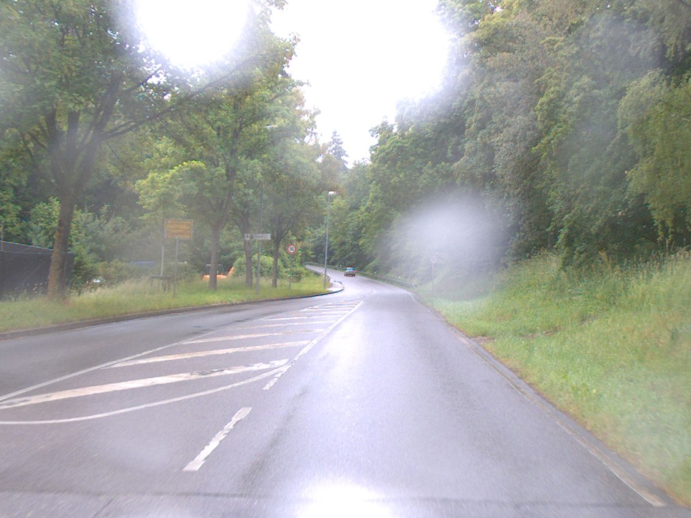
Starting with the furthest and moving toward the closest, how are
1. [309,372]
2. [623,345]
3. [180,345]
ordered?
[180,345], [623,345], [309,372]

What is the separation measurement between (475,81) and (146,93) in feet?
75.8

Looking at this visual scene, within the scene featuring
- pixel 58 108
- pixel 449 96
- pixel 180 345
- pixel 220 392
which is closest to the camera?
pixel 220 392

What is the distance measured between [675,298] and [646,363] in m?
4.59

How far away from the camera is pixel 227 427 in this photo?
854 centimetres

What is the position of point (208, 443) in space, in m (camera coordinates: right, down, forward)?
(-1.18, 1.52, 7.95)

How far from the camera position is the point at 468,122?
2151 inches

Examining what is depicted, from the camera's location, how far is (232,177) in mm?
45982

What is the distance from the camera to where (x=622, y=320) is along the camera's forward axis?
18.7m

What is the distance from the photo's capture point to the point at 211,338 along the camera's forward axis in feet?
61.9

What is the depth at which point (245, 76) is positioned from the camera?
27.4 meters

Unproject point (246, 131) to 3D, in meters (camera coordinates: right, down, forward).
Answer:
(-5.08, -6.25, 47.35)

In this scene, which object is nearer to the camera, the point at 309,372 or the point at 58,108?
the point at 309,372

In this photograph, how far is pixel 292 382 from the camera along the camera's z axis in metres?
12.0

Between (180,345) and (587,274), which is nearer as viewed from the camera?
(180,345)

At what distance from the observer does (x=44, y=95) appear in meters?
23.3

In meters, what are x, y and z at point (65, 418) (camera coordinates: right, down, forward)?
(-2.69, 1.47, 8.93)

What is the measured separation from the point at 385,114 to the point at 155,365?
48.5m

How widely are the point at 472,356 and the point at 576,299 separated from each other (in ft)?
33.4

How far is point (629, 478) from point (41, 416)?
5.59 metres

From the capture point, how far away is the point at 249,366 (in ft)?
45.1

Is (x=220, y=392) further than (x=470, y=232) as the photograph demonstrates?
No

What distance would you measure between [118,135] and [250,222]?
98.5 ft
